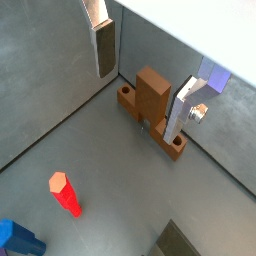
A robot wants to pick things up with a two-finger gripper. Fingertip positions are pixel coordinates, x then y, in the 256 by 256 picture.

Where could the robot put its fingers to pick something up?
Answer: [[50, 209], [78, 179]]

